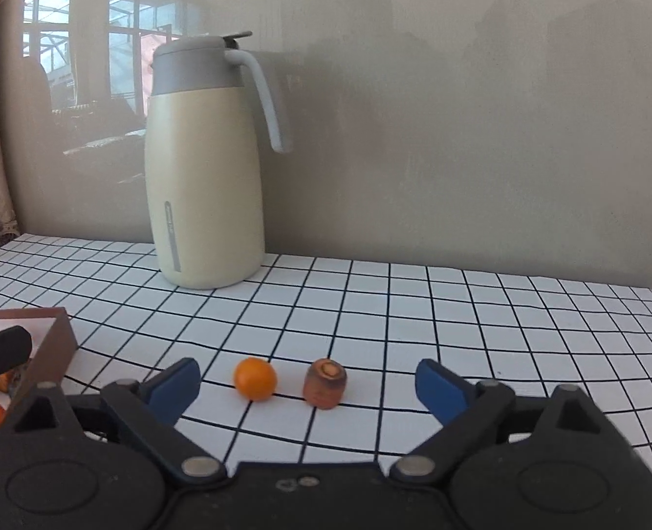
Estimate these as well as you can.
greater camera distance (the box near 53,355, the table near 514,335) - the table
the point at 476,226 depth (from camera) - 44.3 cm
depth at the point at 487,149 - 40.2 cm
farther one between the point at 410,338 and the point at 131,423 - the point at 410,338
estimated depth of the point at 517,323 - 34.0 cm
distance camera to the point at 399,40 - 36.7 cm
